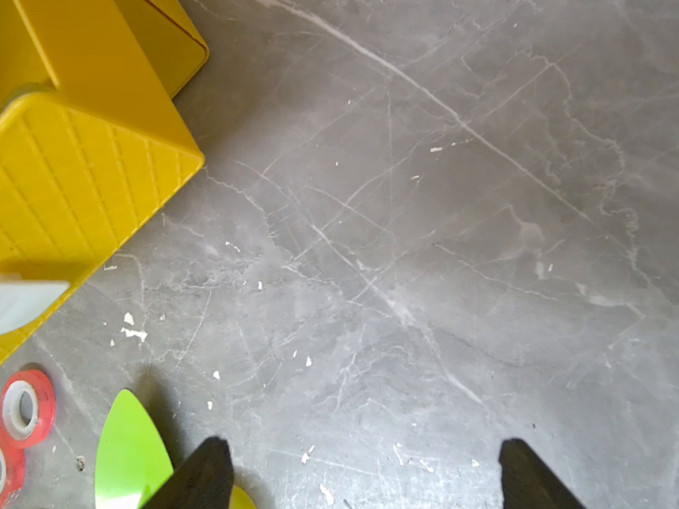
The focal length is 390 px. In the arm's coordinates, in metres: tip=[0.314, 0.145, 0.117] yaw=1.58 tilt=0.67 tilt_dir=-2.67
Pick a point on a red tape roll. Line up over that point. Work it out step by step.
Red tape roll: at (28, 426)
Going straight down, the gripper lands at: (433, 370)
Error right in the picture: about -0.299 m
Error up in the picture: about -0.056 m
Picture right, in the arm's axes = (cos(yaw), sin(yaw)) = (cos(1.58), sin(1.58)) = (-0.009, 1.000)
Picture up, in the arm's axes = (-sin(yaw), cos(yaw)) = (-1.000, -0.009)
Move = error right * picture right + error up * picture up = -0.299 * (-0.009, 1.000) + (-0.056) * (-1.000, -0.009) = (0.059, -0.298) m
Target = tip + move = (0.314, 0.145) + (0.059, -0.298) = (0.373, -0.153) m
Length of the move = sqrt(0.059^2 + (-0.298)^2) = 0.304 m
Lined up to begin with (within 0.02 m)? 0.304 >= 0.02, so no
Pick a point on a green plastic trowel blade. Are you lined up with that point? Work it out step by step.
Green plastic trowel blade: at (132, 457)
Going straight down, the gripper lands at: (433, 370)
Error right in the picture: about -0.194 m
Error up in the picture: about -0.062 m
Picture right, in the arm's axes = (cos(yaw), sin(yaw)) = (cos(1.58), sin(1.58)) = (-0.009, 1.000)
Picture up, in the arm's axes = (-sin(yaw), cos(yaw)) = (-1.000, -0.009)
Move = error right * picture right + error up * picture up = -0.194 * (-0.009, 1.000) + (-0.062) * (-1.000, -0.009) = (0.064, -0.193) m
Target = tip + move = (0.314, 0.145) + (0.064, -0.193) = (0.378, -0.048) m
Length of the move = sqrt(0.064^2 + (-0.193)^2) = 0.203 m
Lined up (within 0.02 m)? 0.203 >= 0.02, so no
